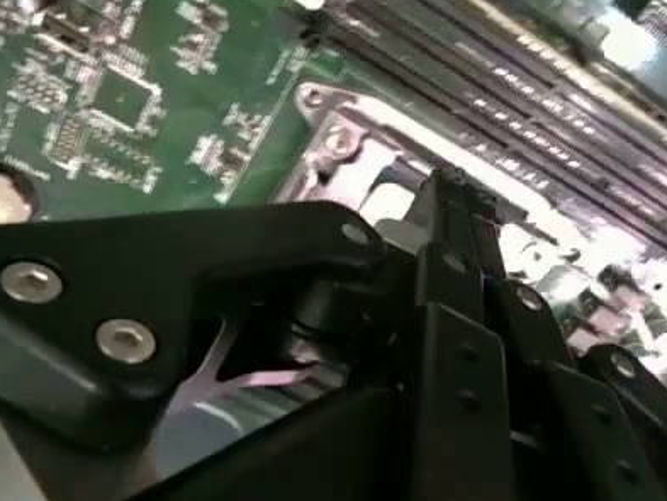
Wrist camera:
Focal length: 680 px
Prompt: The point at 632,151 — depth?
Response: Around 0.186 m.

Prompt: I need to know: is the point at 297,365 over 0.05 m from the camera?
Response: Yes.

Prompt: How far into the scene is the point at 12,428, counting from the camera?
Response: Around 0.072 m.

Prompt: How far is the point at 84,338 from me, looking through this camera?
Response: Around 0.072 m.

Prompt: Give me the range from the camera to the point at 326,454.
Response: Around 0.075 m.

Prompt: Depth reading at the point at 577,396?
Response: Around 0.090 m.

